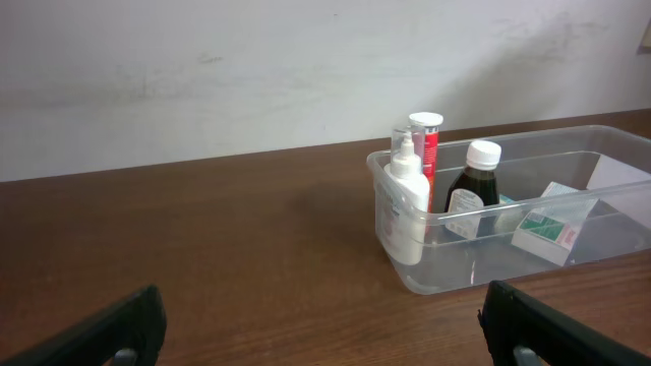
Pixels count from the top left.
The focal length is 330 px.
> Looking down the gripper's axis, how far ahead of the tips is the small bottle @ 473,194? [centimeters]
22.5
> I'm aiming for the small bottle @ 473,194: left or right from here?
right
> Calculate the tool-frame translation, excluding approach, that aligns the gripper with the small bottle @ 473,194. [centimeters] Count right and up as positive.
[14.9, -8.5]
